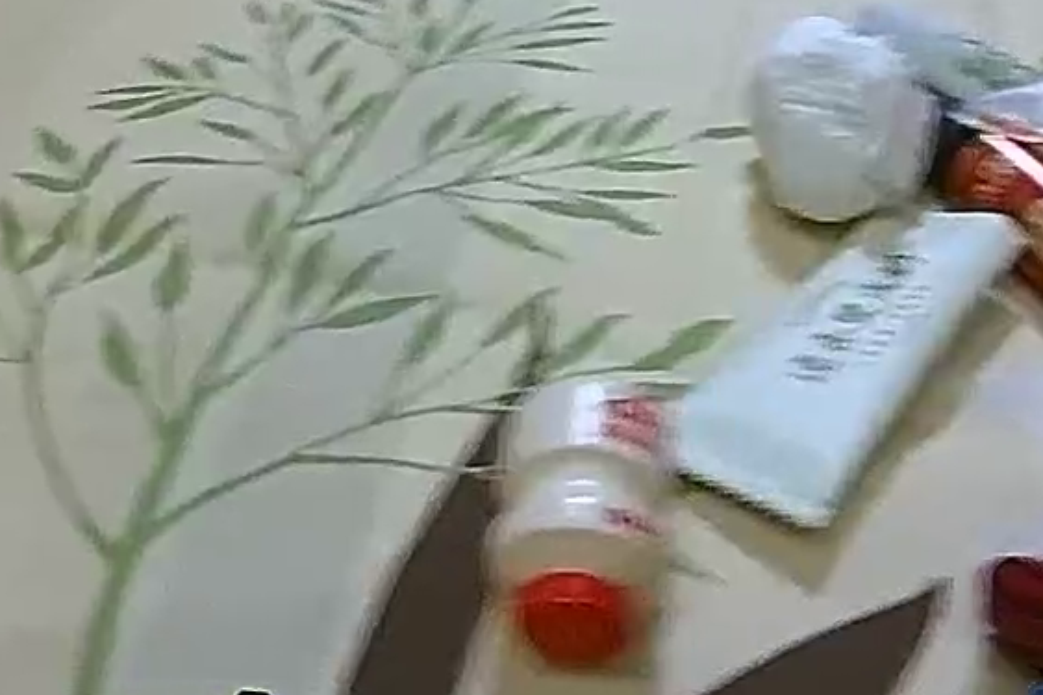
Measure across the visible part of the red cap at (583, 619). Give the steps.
Real size ≈ 1.6 cm
Endpoints: (517, 619), (632, 619)
Size in pixels = 632 - 517 = 115 px
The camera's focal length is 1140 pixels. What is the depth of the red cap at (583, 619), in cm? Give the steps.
Distance from the camera = focal length · real size / size in pixels = 1140 · 1.6 / 115 = 15.9 cm
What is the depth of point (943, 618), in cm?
17.5
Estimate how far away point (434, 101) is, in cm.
27.4
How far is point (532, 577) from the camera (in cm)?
15.7
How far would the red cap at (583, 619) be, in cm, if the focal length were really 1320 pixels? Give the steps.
Distance from the camera = focal length · real size / size in pixels = 1320 · 1.6 / 115 = 18.4 cm
